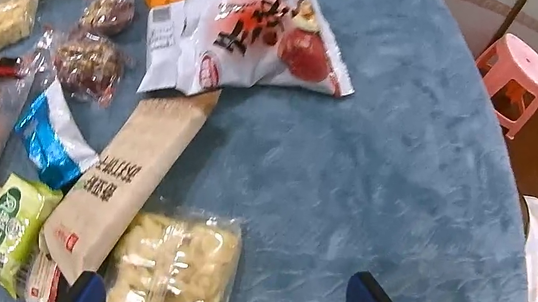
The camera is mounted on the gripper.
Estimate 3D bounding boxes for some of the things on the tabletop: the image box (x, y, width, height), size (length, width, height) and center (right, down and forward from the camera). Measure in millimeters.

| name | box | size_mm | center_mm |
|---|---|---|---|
| brown white snack packet | [42, 92, 177, 192] | [125, 50, 36] | [-79, 13, 166] |

